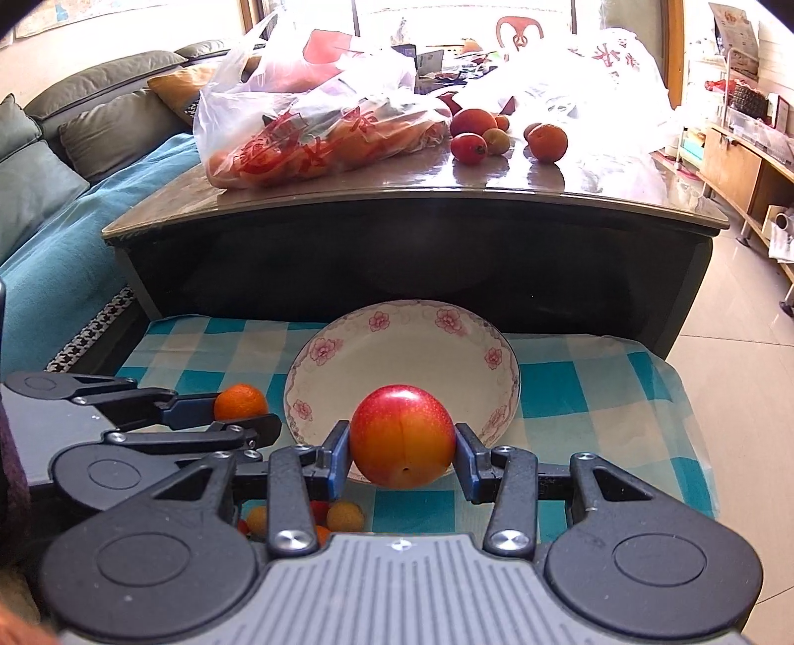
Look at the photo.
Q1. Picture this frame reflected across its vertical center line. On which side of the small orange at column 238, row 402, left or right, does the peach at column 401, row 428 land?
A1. left

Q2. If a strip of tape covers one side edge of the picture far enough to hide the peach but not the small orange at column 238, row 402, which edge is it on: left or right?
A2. right

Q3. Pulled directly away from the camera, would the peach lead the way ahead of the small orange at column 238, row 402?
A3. no

